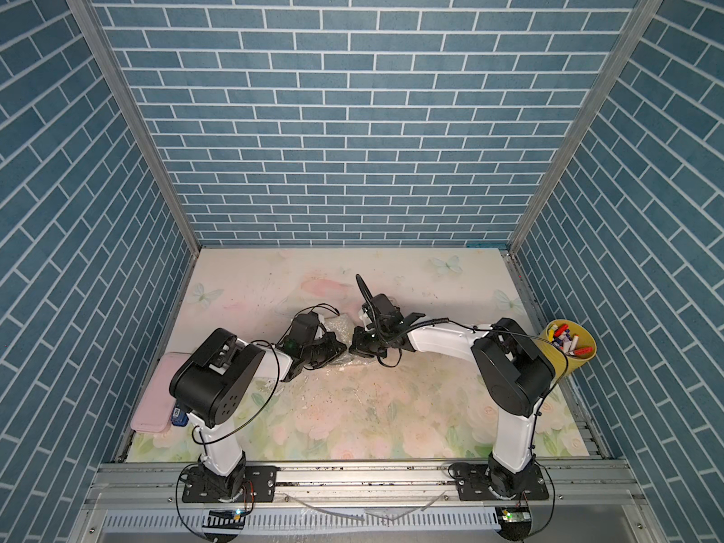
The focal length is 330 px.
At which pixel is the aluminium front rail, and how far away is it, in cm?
(113, 483), 76.1 cm
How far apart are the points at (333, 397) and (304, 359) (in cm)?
17.7
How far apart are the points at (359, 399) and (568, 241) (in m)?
0.759
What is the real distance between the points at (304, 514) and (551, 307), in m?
0.928
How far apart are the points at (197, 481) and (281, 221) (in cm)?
79.7
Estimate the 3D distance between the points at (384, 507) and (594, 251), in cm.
81.9
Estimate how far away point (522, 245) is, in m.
1.235
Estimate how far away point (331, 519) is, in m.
0.715
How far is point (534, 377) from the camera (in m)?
0.521
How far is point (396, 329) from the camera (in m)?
0.713
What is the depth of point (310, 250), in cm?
125.4
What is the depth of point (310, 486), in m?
0.764
